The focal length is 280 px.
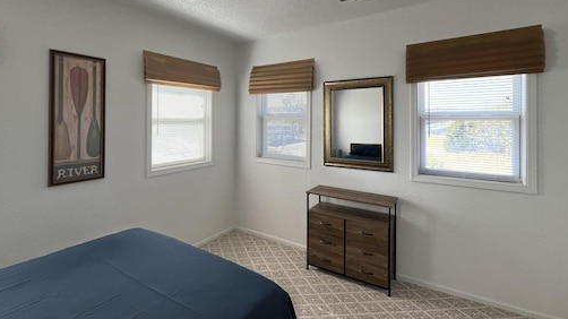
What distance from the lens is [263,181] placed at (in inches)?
151

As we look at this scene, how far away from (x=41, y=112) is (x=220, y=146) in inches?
76.1

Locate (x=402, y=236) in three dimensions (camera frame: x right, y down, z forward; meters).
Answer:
(1.21, 0.78, 2.79)

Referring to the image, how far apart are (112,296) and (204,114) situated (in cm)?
266

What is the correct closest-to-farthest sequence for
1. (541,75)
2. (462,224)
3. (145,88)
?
(541,75) < (462,224) < (145,88)

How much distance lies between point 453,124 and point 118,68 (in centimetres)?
327

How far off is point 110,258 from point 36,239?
3.40 ft

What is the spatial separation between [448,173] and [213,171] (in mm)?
2810

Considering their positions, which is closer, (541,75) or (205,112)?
(541,75)

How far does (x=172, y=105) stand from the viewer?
3.34 m

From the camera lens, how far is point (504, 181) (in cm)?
232

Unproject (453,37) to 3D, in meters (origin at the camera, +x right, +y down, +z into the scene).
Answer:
(1.53, -1.10, 2.41)

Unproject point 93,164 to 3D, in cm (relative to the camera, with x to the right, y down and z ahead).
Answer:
(-175, 4, 260)

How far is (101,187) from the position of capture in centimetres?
269

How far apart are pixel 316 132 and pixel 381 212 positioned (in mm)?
1170

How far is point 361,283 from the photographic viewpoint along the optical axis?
2747 mm

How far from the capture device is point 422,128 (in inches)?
105

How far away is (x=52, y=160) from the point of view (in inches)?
92.3

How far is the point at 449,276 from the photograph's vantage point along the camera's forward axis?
2.56 metres

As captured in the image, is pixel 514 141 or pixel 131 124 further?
pixel 131 124

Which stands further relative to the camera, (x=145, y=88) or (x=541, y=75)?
(x=145, y=88)

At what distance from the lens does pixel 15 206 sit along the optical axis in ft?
7.19

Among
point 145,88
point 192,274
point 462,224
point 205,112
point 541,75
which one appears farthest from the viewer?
point 205,112
